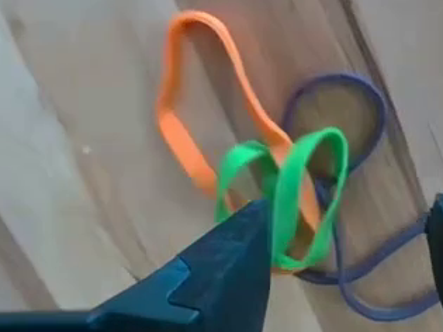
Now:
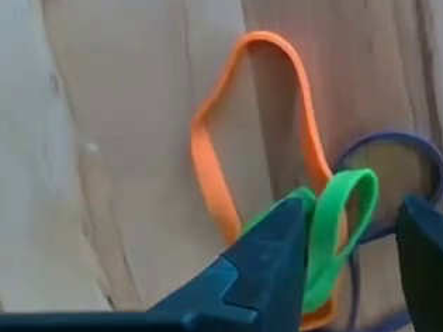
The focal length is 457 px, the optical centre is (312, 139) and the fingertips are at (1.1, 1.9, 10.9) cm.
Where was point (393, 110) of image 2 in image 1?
[326, 55]
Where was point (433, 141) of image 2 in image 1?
[371, 76]
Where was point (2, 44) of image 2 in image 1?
out of view
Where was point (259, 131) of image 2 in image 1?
[213, 99]
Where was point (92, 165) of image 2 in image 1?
[89, 163]
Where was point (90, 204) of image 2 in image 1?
[97, 197]
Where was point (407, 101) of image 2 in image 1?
[337, 45]
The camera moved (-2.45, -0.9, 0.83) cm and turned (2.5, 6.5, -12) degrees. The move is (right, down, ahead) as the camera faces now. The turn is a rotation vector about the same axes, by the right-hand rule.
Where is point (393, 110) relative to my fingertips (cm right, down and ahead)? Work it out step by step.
Same point in image 1: (326, 55)
Lens distortion: small
With the camera's turn undone = (326, 55) rotated by (-2.5, -6.5, 12) degrees = (290, 75)
Shift in x = 290 - 393 = -103 px
Pixels from centre = 290 - 312 = -22 px
Depth = (focal length * move right - pixels from centre * move ahead) / shift = (457 * (-2.45) - (-22) * 0.83) / (-103) = (-1119.65 - (-18.26)) / (-103) = -1101.39 / (-103) = 10.7 cm
Right of the camera = (x - centre x) * depth / focal length = (393 - 312) * 10.7 / 457 = 1.9 cm
Down from the camera = (y - centre y) * depth / focal length = (110 - 139) * 10.7 / 457 = -0.7 cm
Offset = (right, down, depth) - fingertips = (1.9, -0.7, 10.7) - (1.1, 1.9, 10.9) = (0.8, -2.6, -0.2) cm
Would the fingertips close on that exact spot? no
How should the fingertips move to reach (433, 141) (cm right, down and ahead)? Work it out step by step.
Same point in image 1: (371, 76)
Lens distortion: small
With the camera's turn undone = (371, 76) rotated by (-2.5, -6.5, 12) degrees = (329, 105)
Shift in x = 329 - 433 = -104 px
Pixels from centre = 329 - 312 = 17 px
Depth = (focal length * move right - pixels from centre * move ahead) / shift = (457 * (-2.45) - 17 * 0.83) / (-104) = (-1119.65 - 14.11) / (-104) = -1133.76 / (-104) = 10.9 cm
Right of the camera = (x - centre x) * depth / focal length = (433 - 312) * 10.9 / 457 = 2.9 cm
Down from the camera = (y - centre y) * depth / focal length = (141 - 139) * 10.9 / 457 = 0.0 cm
Offset = (right, down, depth) - fingertips = (2.9, 0.0, 10.9) - (1.1, 1.9, 10.9) = (1.8, -1.9, 0.0) cm
Would the fingertips close on that exact spot? maybe
